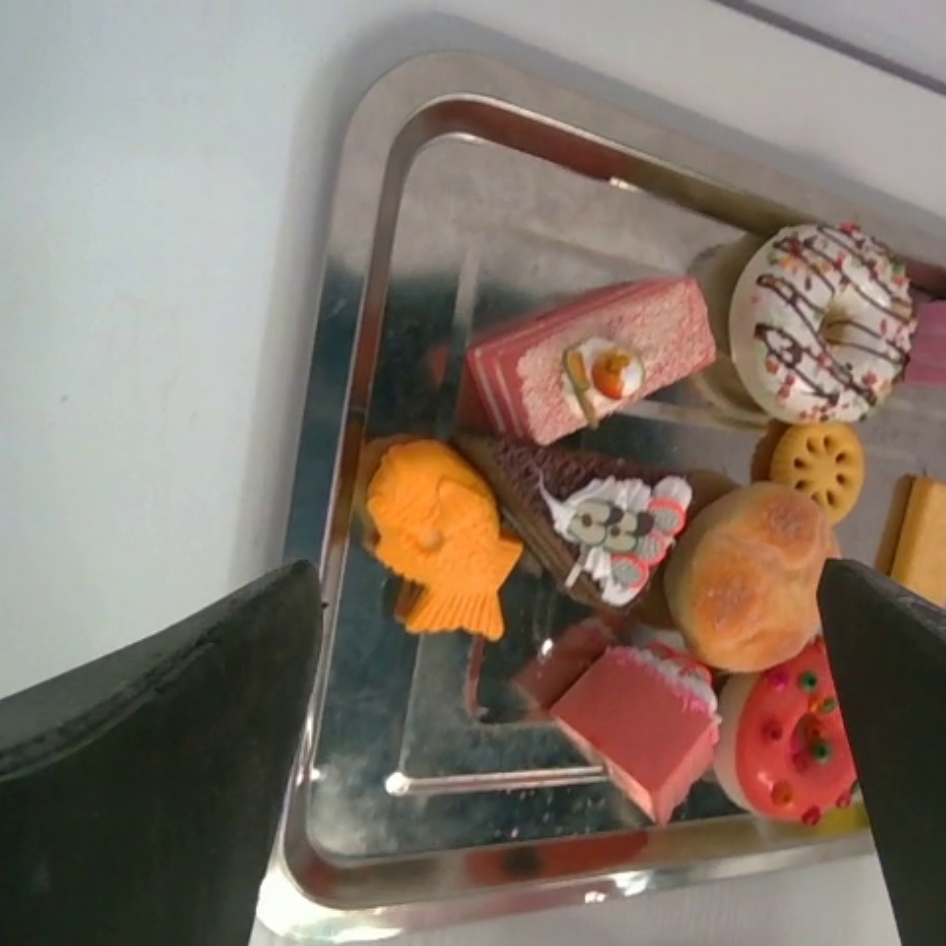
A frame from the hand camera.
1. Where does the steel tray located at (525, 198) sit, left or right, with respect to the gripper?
left
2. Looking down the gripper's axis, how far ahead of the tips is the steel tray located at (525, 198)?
roughly 14cm
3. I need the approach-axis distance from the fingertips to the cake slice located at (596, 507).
roughly 6cm
